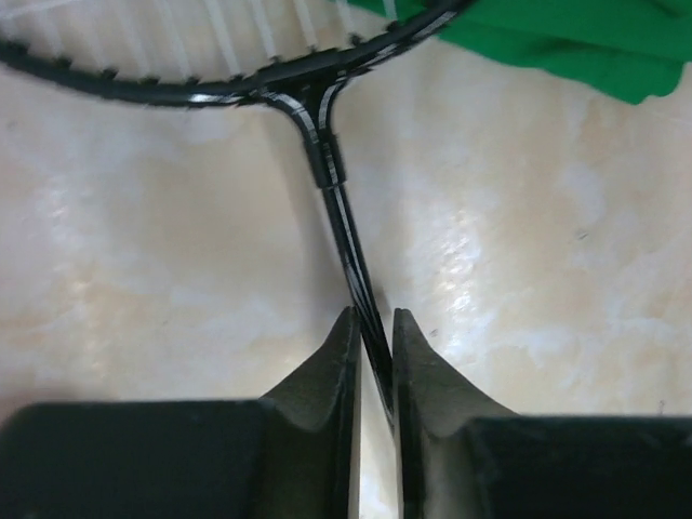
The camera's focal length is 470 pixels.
Input: I want to know how far the green cloth at (615,43) is from the camera. Report lengths in mm.
Output: 130
Input: Find the distance between the spot at pixel (520,45) and the camera. Report lengths in mm.
Output: 132
Input: Along the viewing direction, how far away is the spot at pixel (566,108)? Report lengths in mm.
Output: 147
Input: Going by depth from the camera, is the spot at pixel (635,75) the nearer one relative to the spot at pixel (652,248)? Return a boolean.
Output: true
Input: By how much does the camera's distance to the spot at pixel (669,267) exceed its distance to the spot at pixel (547,66)? Report lengths in mm.
Output: 37
